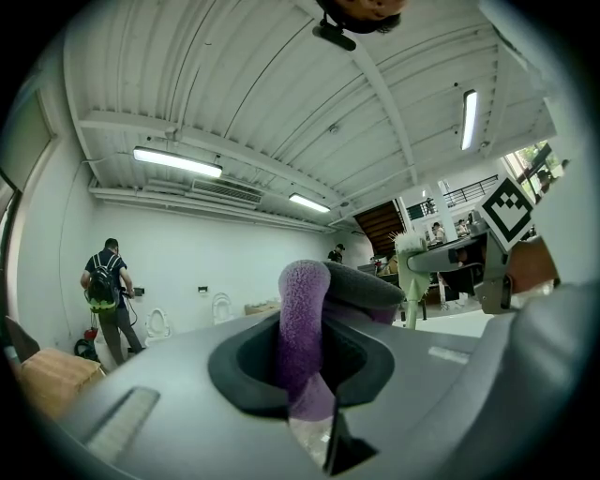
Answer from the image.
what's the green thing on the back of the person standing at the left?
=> a backpack
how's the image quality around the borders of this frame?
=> The fisheye view falls off to black at the corners and edges.
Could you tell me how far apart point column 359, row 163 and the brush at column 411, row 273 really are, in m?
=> 2.57 m
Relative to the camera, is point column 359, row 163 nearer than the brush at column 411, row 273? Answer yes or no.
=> no
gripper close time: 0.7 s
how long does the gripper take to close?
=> 0.7 s
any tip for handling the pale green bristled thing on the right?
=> hold it by the handle, not the bristles
